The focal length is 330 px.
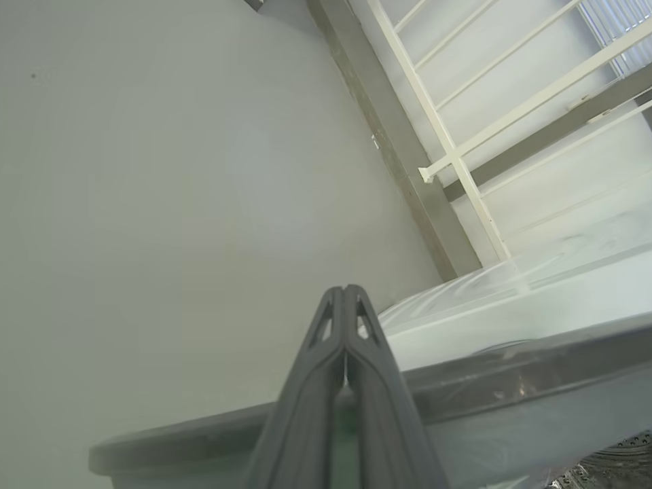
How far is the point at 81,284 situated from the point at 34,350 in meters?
0.106

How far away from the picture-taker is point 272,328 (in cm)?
71.7

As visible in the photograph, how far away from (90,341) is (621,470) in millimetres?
765

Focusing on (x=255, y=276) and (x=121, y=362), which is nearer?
(x=121, y=362)

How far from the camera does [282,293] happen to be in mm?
762

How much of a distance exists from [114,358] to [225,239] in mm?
288

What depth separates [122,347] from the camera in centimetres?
54.1

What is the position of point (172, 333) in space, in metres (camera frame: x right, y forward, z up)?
(-0.263, 0.594, -0.153)

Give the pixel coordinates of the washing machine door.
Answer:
(566, 367)

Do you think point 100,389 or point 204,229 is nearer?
point 100,389

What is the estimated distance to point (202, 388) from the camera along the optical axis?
591 millimetres

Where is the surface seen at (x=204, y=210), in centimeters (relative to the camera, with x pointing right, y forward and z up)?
(-25.2, 71.6, 7.0)

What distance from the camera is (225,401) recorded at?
604 mm

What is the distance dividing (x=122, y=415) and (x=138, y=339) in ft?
0.358

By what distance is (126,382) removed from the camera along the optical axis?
52.7cm

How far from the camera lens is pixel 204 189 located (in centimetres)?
73.5

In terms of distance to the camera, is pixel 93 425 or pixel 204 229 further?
pixel 204 229

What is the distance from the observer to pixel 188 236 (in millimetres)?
673
